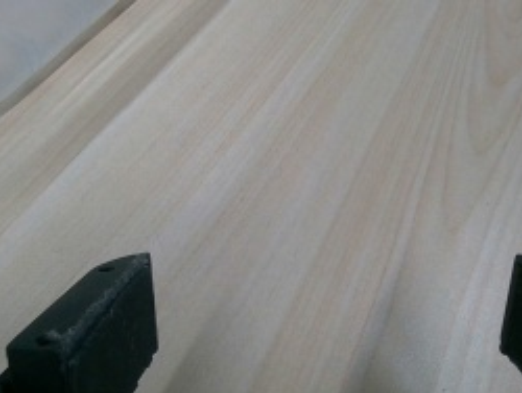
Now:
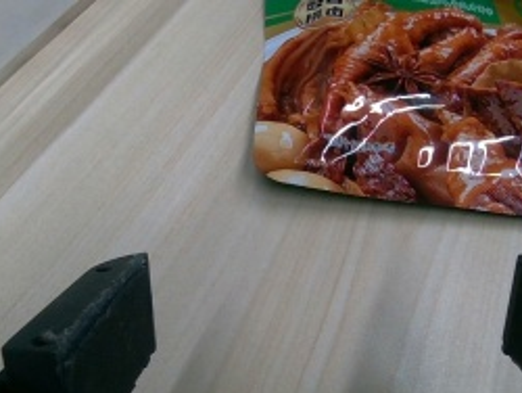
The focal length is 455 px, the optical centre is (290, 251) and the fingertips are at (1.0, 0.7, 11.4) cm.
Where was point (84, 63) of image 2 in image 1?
[139, 48]
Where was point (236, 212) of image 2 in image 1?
[288, 200]
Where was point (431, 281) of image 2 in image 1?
[477, 276]
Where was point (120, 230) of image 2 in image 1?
[173, 211]
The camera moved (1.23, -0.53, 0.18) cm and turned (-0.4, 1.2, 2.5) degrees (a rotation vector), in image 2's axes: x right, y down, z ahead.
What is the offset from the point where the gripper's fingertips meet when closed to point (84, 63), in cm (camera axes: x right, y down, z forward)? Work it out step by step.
Same point in image 1: (139, 48)
Lens distortion: small
With the camera's turn undone = (139, 48) rotated by (0.4, -1.2, -2.5) degrees = (119, 50)
Shift in x = 119 - 84 = 35 px
Pixels from centre = 119 - 290 = -171 px
Depth = (focal length * move right - pixels from centre * move ahead) / shift = (455 * 1.23 - (-171) * 0.18) / 35 = (559.65 - (-30.78)) / 35 = 590.43 / 35 = 16.9 cm
Right of the camera = (x - centre x) * depth / focal length = (84 - 290) * 16.9 / 455 = -7.7 cm
Down from the camera = (y - centre y) * depth / focal length = (63 - 251) * 16.9 / 455 = -7.0 cm
Offset = (right, down, depth) - fingertips = (-7.7, -7.0, 16.9) - (1.0, 0.7, 11.4) = (-8.7, -7.7, 5.5) cm
Between the fingers? no
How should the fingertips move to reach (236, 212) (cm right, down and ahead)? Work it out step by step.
Same point in image 1: (288, 200)
Lens distortion: small
With the camera's turn undone = (288, 200) rotated by (0.4, -1.2, -2.5) degrees = (276, 197)
Shift in x = 276 - 236 = 40 px
Pixels from centre = 276 - 290 = -14 px
Depth = (focal length * move right - pixels from centre * move ahead) / shift = (455 * 1.23 - (-14) * 0.18) / 40 = (559.65 - (-2.52)) / 40 = 562.17 / 40 = 14.1 cm
Right of the camera = (x - centre x) * depth / focal length = (236 - 290) * 14.1 / 455 = -1.7 cm
Down from the camera = (y - centre y) * depth / focal length = (212 - 251) * 14.1 / 455 = -1.2 cm
Offset = (right, down, depth) - fingertips = (-1.7, -1.2, 14.1) - (1.0, 0.7, 11.4) = (-2.7, -1.9, 2.7) cm
Between the fingers? no
